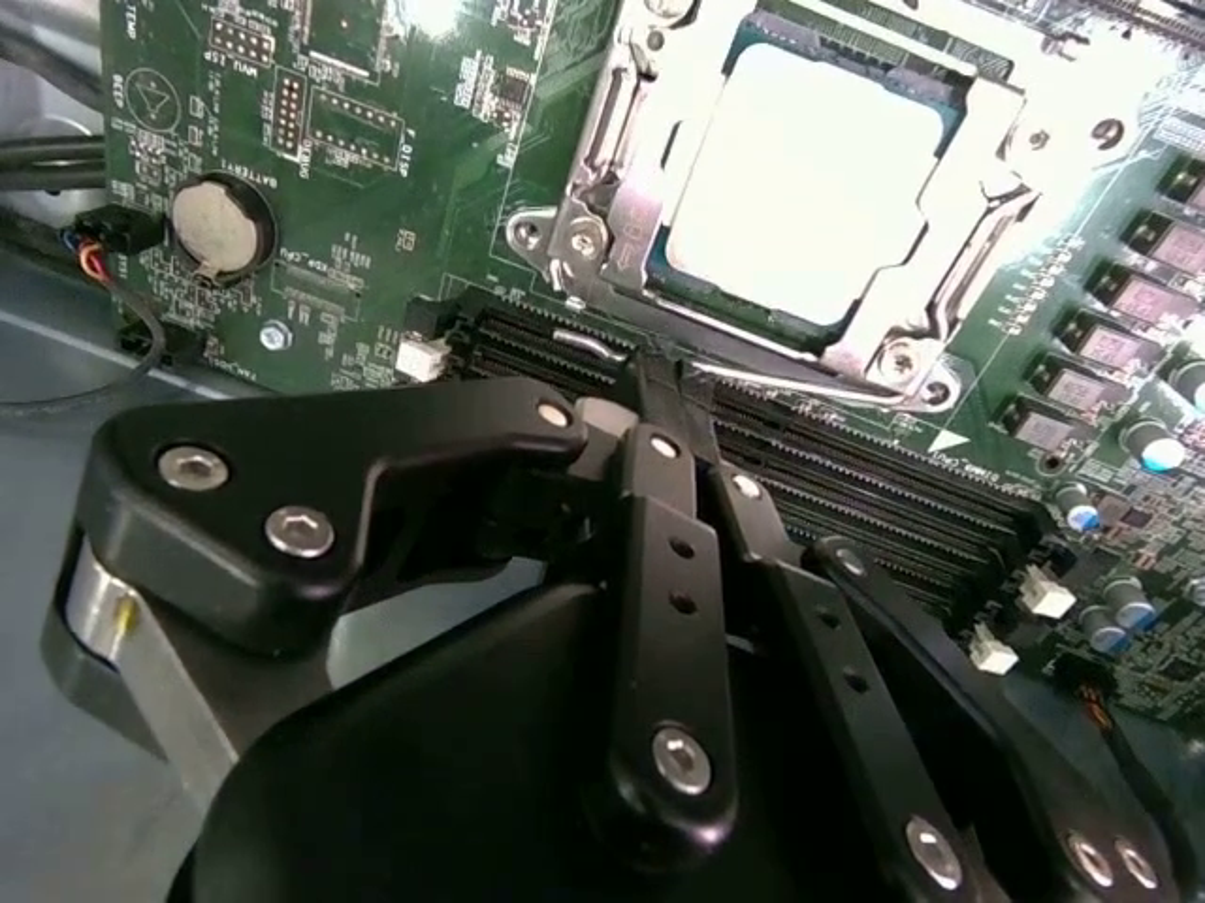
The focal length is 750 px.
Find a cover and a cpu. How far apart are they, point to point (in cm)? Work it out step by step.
Cover: pixel (614, 132), depth: about 14.0 cm
Cpu: pixel (803, 179), depth: about 13.6 cm
Difference in the image plane: about 3.6 cm
Depth difference = 14.0 - 13.6 = 0.4 cm
Distance = sqrt(difference in the image plane^2 + depth difference^2) = sqrt(3.6^2 + 0.4^2) = 3.6 cm
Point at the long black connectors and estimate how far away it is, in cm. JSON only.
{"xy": [850, 488], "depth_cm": 17.3}
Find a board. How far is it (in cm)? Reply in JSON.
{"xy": [339, 113], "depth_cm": 15.2}
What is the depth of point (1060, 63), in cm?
12.6
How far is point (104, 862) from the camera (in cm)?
10.0
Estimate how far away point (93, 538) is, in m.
0.07
